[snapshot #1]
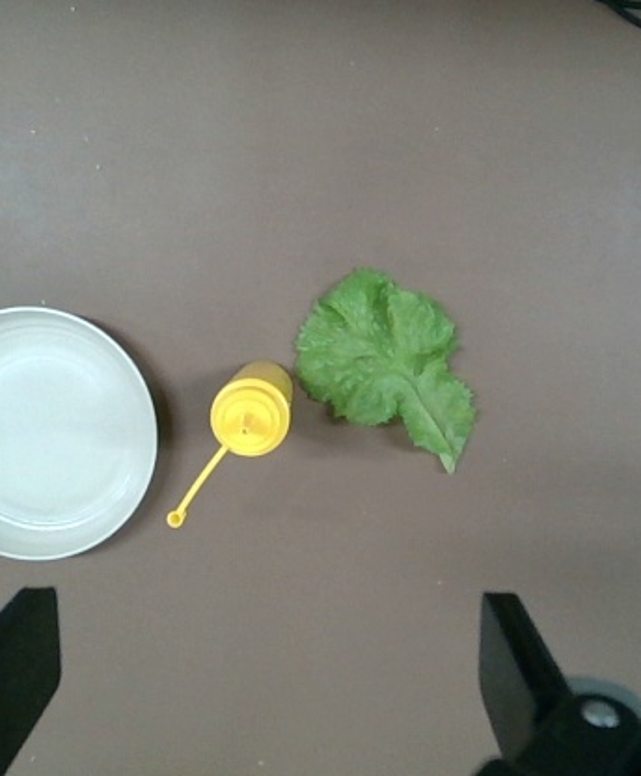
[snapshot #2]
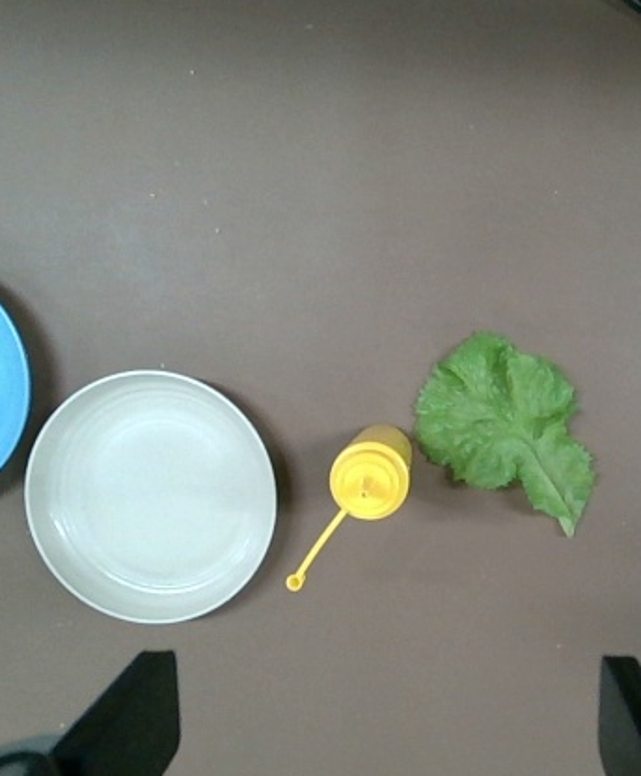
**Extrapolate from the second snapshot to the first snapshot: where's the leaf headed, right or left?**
Left

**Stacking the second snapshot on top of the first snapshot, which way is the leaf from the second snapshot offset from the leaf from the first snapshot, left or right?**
Right

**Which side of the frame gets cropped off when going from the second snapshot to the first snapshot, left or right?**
Left

